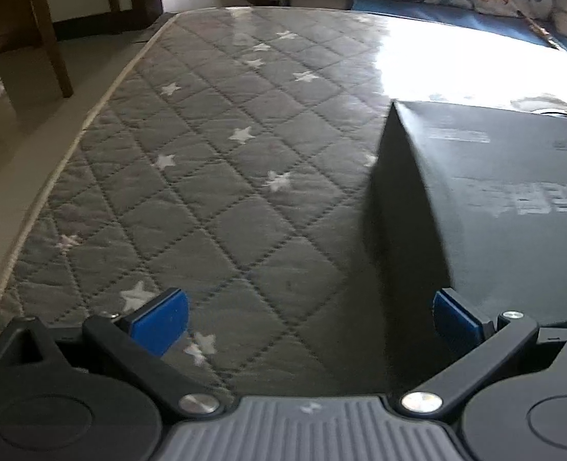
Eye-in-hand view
Prompt: Given point (462, 245) and point (319, 124), return the one closer to the camera. Reply in plain English.
Response: In the comparison between point (462, 245) and point (319, 124), the closer to the camera is point (462, 245).

Prompt: Report the depth value at point (476, 284). Reply in plain English.
Response: Point (476, 284) lies at roughly 166 mm from the camera.

Prompt: What is the depth value of point (41, 5)? Reply in plain English.
Response: The camera depth at point (41, 5) is 1168 mm.

Prompt: How far would I have to move to get from point (41, 5) to point (476, 284) in a straight line? Reply in plain English.
Response: Measured in 3D, the distance from point (41, 5) to point (476, 284) is 1799 mm.

Prompt: For point (136, 191) and point (112, 263), which is farther from the camera? Reply in plain English.
Response: Of point (136, 191) and point (112, 263), the more distant from the viewpoint is point (136, 191).

Prompt: Give the 3D distance separating point (462, 245) and point (136, 191). Reply in plain English.
Response: Going straight from point (462, 245) to point (136, 191) covers 255 mm.

Prompt: How far is point (319, 124) away from point (112, 263)? Reply in plain English.
Response: A straight line from point (319, 124) to point (112, 263) would be 224 mm long.

Prompt: What's the range from the camera to point (401, 174)? Reply in plain English.
Response: In this image, the depth of point (401, 174) is roughly 245 mm.

